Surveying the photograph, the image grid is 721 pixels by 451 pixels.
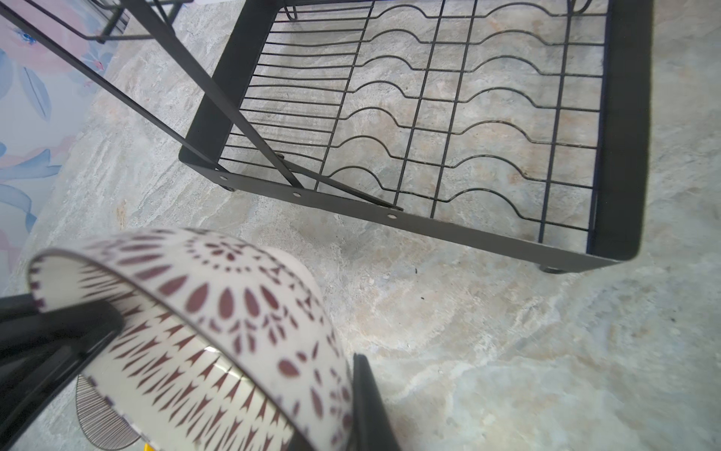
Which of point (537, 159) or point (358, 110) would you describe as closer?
point (537, 159)

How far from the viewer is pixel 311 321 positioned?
0.226 ft

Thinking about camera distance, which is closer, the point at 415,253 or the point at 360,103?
the point at 415,253

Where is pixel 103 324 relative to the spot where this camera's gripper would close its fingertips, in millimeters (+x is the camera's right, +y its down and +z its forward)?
(-89, -15, 1)

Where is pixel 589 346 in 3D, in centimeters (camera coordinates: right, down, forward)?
(20.3, 9.3, 20.6)

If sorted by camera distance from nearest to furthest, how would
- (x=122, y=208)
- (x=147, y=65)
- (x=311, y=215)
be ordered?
(x=311, y=215) < (x=122, y=208) < (x=147, y=65)

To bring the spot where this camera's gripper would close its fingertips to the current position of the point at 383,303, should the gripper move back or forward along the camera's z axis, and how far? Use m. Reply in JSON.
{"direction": "forward", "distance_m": 0.162}

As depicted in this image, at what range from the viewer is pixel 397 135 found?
0.944 feet

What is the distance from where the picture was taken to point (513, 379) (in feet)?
0.70

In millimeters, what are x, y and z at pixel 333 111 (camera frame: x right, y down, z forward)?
(-10, -137, 323)

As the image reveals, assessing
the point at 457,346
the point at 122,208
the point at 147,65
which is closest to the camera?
the point at 457,346

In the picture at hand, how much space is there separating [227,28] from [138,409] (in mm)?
526

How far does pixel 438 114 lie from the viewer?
0.912ft

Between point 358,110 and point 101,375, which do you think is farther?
point 358,110

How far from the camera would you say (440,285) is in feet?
0.81

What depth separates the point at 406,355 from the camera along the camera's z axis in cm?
23.9

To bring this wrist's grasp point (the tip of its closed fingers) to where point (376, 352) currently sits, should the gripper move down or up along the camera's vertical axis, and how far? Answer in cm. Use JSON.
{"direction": "down", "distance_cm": 6.6}

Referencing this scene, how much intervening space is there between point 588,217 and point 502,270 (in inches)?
3.35

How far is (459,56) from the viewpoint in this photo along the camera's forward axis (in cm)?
28.4

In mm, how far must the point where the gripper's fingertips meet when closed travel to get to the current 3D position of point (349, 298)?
174

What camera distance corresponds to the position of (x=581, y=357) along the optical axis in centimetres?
20.5

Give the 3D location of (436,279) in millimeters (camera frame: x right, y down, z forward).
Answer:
(94, 50, 249)

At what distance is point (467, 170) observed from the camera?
10.21 inches

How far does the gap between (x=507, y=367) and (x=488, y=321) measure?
3.5 cm

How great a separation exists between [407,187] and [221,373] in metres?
0.23

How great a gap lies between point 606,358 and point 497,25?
317mm

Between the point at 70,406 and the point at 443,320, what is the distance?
1.564 feet
